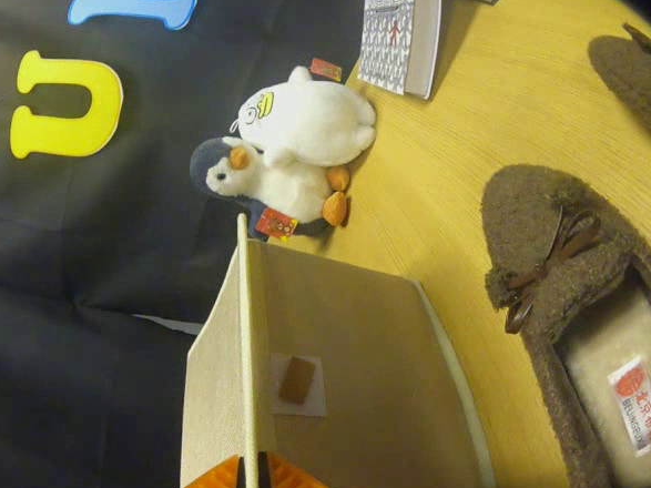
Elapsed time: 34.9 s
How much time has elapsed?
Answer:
34.9 seconds have elapsed.
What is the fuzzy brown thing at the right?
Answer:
a shoe with a bow
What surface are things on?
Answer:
They are on a light wooden table with a black cloth behind it.
Could you estimate how far the spot at (439,170) is from the camera?
Answer:
Somewhere near 361 millimeters.
From the camera, how far is the spot at (458,309)?
Answer:
The spot at (458,309) sits about 298 millimeters away.
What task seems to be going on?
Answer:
possibly handling a fabric box
